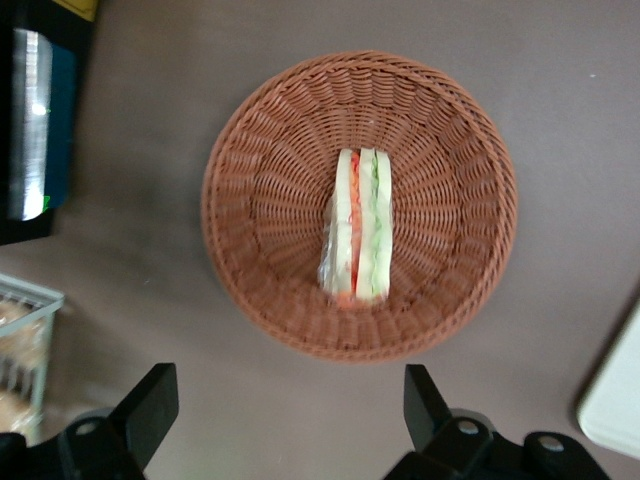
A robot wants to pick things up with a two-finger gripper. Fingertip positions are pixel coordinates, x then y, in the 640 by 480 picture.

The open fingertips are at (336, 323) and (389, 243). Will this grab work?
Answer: No

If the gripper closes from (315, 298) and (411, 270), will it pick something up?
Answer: Yes

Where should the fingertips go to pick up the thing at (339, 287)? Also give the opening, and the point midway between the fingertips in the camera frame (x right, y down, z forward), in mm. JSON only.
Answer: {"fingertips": [[313, 250], [409, 268]], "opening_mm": 83, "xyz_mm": [32, 12, 329]}

